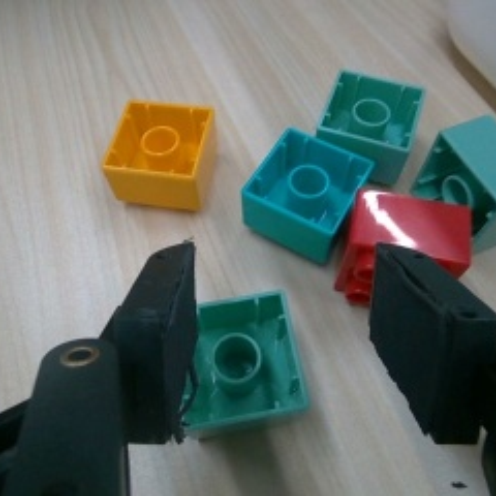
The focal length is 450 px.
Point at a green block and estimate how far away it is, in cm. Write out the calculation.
Pixel: (251, 395)
Opposite edges: (222, 299), (249, 427)
Span in pixels = √((249 − 222)² + (427 − 299)²) = 131 px
True span ≈ 3.3 cm
Distance = focal length × true span / span in pixels = 450 × 3.3 / 131 = 11.3 cm
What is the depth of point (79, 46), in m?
0.211
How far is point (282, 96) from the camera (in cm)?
19.1
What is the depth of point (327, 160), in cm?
14.9
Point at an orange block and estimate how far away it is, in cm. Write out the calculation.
Pixel: (160, 160)
Opposite edges: (108, 148), (212, 160)
Span in pixels = √((212 − 108)² + (160 − 148)²) = 105 px
True span ≈ 3.5 cm
Distance = focal length × true span / span in pixels = 450 × 3.5 / 105 = 15.0 cm
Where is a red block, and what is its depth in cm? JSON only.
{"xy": [420, 224], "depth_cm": 12.1}
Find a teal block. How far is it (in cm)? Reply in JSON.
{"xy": [482, 172], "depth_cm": 12.9}
